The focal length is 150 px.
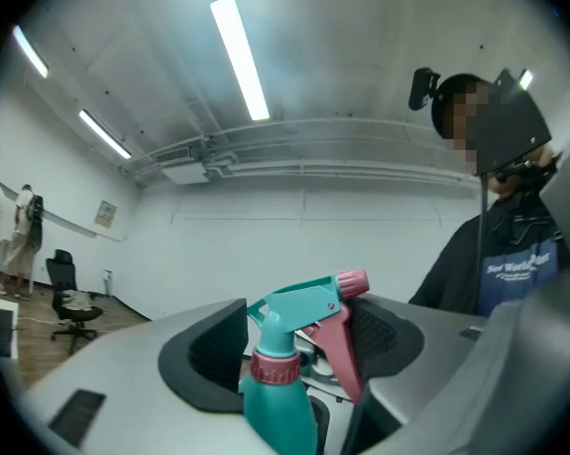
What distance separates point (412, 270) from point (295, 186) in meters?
2.68

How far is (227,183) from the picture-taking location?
3.15m

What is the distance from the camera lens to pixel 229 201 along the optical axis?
2.98 metres

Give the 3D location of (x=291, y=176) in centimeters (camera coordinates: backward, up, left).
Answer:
(-296.5, 105.3, -13.6)

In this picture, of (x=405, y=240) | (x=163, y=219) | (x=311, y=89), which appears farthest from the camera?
(x=163, y=219)

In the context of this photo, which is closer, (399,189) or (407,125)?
(407,125)

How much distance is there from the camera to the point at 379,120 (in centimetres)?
156.3

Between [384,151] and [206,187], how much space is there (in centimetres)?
407.5

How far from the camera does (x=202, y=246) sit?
2.74 m

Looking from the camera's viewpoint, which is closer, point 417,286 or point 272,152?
point 417,286

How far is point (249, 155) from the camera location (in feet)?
9.96

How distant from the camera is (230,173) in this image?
2.63 meters

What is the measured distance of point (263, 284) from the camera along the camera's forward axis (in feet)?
7.79

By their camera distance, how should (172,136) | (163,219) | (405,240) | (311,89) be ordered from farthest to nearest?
(163,219), (172,136), (405,240), (311,89)

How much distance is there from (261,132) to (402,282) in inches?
149.97

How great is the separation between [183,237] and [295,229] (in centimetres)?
234.8

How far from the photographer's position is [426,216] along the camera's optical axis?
2.30 meters

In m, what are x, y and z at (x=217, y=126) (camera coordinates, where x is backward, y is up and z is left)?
(-2.311, 1.831, 1.267)

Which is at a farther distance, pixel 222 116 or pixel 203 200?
pixel 203 200

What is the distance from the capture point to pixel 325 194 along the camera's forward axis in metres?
2.74

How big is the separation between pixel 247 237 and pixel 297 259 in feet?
3.23

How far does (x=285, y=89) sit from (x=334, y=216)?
7.734 feet

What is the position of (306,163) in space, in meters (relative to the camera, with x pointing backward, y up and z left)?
(-2.201, 1.004, -0.335)
